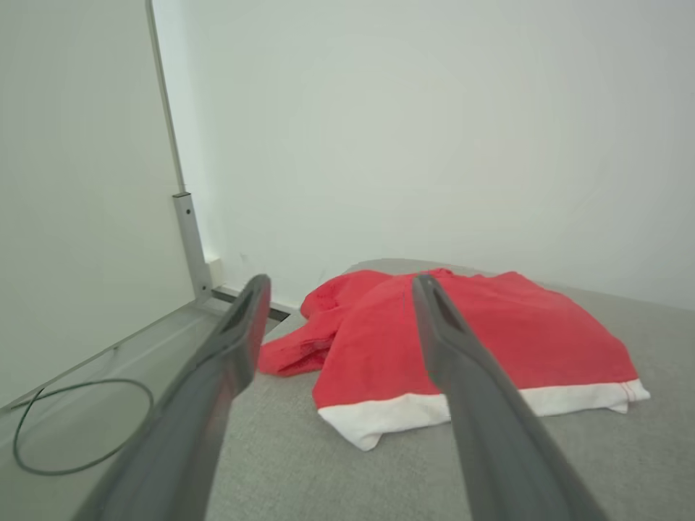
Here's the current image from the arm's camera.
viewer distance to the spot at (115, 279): 76 cm.
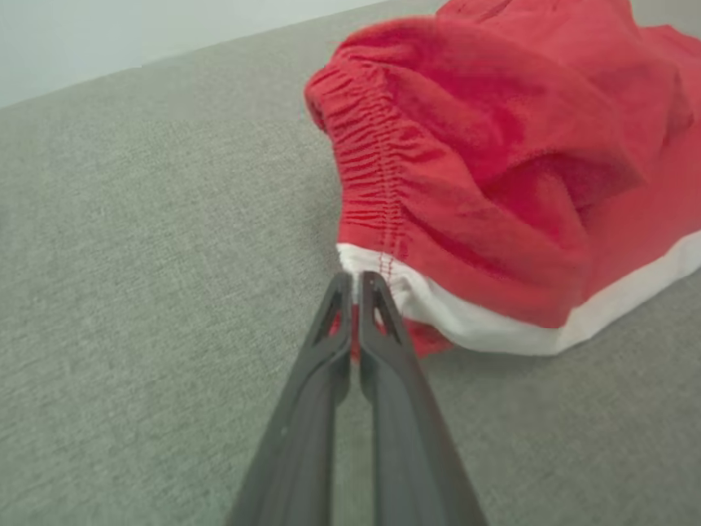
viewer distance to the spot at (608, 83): 13 cm.
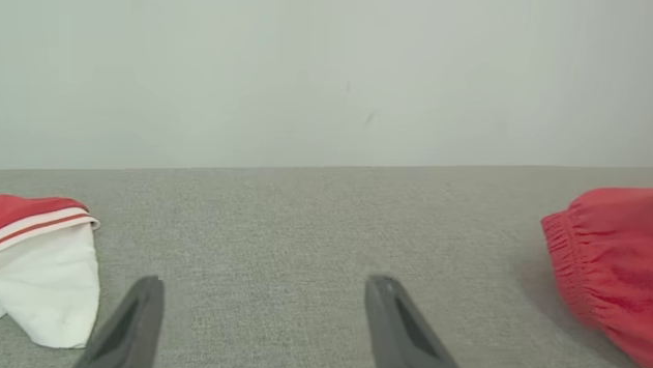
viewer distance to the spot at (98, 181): 40 cm.
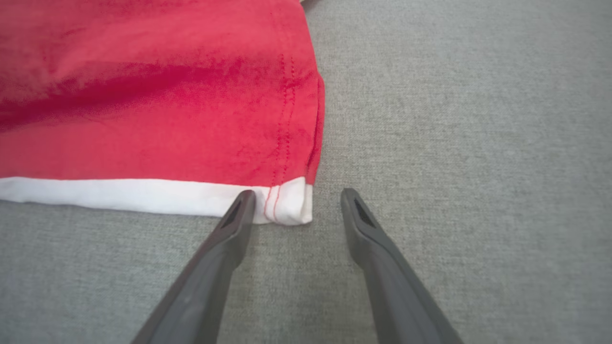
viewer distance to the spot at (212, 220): 11 cm.
